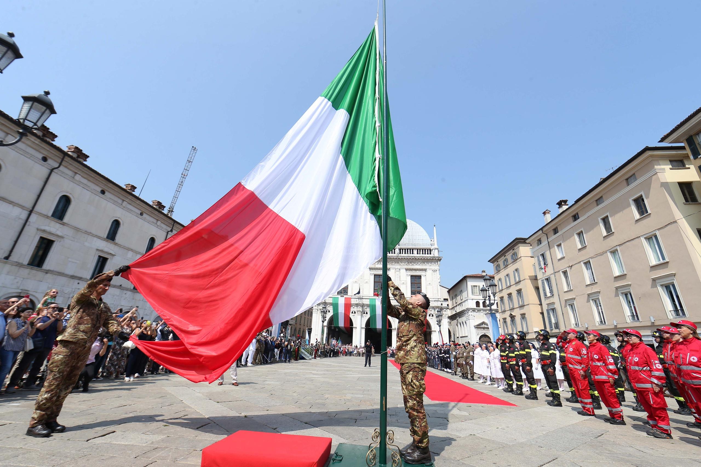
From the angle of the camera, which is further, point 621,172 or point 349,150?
point 621,172

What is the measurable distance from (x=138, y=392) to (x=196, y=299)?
4.32 m

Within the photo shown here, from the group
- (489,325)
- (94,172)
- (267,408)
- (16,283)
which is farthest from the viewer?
(489,325)

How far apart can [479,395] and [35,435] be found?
970 cm

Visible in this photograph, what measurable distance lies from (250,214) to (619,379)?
12148mm

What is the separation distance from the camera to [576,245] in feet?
74.2

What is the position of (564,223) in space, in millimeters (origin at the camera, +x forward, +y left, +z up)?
(24250, -16942, 770)

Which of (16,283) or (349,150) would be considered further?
(16,283)

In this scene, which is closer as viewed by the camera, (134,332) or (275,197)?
(275,197)

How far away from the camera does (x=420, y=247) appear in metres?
43.2

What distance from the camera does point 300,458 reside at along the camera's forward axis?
2402 millimetres

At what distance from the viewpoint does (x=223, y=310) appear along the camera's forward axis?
379 centimetres

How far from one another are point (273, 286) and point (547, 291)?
2870cm

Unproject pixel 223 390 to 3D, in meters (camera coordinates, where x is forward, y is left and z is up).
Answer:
(7.32, 3.05, -3.75)

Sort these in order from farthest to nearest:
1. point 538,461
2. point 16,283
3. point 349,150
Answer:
point 16,283 → point 349,150 → point 538,461

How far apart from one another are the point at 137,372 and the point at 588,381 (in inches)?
467

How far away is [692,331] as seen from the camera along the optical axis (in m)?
5.13

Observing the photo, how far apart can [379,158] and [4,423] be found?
5765 millimetres

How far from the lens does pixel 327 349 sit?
32.4m

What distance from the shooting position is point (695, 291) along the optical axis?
14156 millimetres

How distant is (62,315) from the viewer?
20.9 ft

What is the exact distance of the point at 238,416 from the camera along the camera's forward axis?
4.85 meters

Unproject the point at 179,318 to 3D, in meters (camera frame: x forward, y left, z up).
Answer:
(3.86, 2.15, -1.07)
